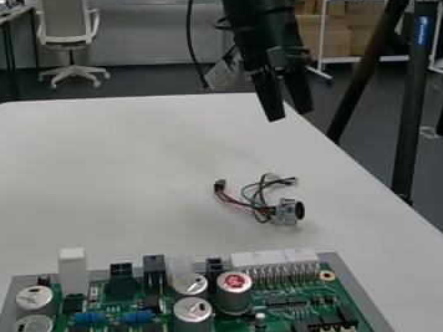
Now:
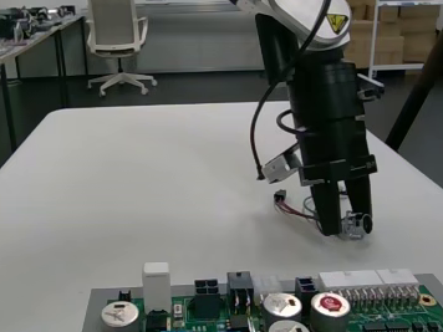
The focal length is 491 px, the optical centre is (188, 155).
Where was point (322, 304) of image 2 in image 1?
[227, 281]
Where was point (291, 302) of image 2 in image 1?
[198, 281]
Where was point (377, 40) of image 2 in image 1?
[325, 33]
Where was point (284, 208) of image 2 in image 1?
[222, 197]
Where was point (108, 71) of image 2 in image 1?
[60, 64]
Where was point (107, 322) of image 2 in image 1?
[21, 306]
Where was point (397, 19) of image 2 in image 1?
[344, 13]
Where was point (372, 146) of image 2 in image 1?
[311, 136]
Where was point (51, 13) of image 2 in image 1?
out of view
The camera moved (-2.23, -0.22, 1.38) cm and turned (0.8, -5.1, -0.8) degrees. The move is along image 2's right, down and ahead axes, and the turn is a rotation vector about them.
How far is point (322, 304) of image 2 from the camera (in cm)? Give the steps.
Match in image 1: (227, 281)
Lens distortion: small
Without the rotation = (227, 281) rotated by (-0.8, 5.1, 0.8) degrees = (270, 291)
Shift in x = 270 - 322 = -52 px
Pixels from centre = 270 - 188 = 82 px
Depth = (focal length * move right - pixels from centre * move ahead) / shift = (491 * (-2.23) - 82 * 1.38) / (-52) = (-1094.93 - 113.16) / (-52) = -1208.09 / (-52) = 23.2 cm
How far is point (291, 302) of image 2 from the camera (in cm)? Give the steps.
Match in image 1: (198, 281)
Lens distortion: small
Without the rotation = (198, 281) rotated by (-0.8, 5.1, 0.8) degrees = (240, 290)
Shift in x = 240 - 291 = -51 px
Pixels from centre = 240 - 188 = 52 px
Depth = (focal length * move right - pixels from centre * move ahead) / shift = (491 * (-2.23) - 52 * 1.38) / (-51) = (-1094.93 - 71.76) / (-51) = -1166.69 / (-51) = 22.9 cm
